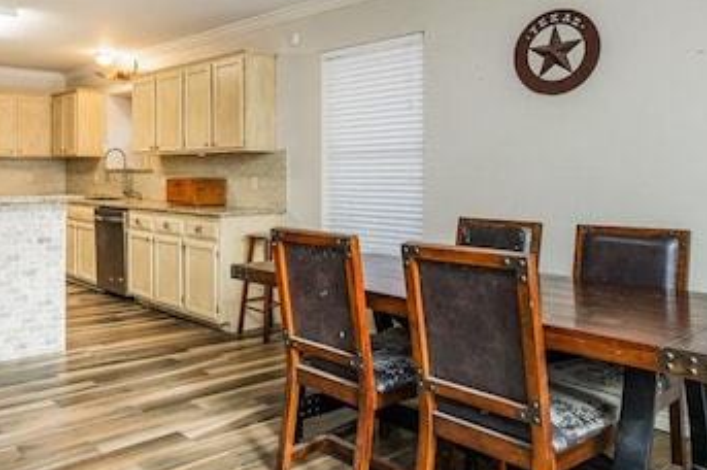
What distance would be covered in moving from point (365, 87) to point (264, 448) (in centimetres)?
267

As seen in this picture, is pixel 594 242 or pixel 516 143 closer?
pixel 594 242

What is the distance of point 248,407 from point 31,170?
559cm

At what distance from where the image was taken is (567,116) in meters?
3.72

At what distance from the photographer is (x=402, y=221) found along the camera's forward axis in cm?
454

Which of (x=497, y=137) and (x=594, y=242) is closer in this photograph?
(x=594, y=242)

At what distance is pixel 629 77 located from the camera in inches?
138

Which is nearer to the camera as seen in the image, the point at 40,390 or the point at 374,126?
the point at 40,390

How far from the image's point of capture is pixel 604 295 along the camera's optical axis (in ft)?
8.76

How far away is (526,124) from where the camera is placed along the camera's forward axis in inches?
152

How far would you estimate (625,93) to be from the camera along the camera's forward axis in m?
3.53

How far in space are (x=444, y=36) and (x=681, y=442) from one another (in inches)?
98.4

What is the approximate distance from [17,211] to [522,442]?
10.9ft

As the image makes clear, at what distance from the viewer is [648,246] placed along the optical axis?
2966 millimetres

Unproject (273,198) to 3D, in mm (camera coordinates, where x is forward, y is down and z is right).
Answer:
(5324, -301, -668)

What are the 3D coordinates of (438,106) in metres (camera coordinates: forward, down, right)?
(4.23, -0.82, 0.52)

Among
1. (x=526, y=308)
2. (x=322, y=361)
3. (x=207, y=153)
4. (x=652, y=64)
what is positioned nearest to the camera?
(x=526, y=308)

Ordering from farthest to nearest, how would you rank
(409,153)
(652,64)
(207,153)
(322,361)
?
1. (207,153)
2. (409,153)
3. (652,64)
4. (322,361)

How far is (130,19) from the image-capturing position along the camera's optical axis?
16.9ft

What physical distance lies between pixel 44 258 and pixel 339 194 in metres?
2.14

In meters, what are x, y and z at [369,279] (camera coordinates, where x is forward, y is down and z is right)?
(2.80, 0.18, 0.05)

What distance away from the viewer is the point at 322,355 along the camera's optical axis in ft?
8.47

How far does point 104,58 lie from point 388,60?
323 centimetres
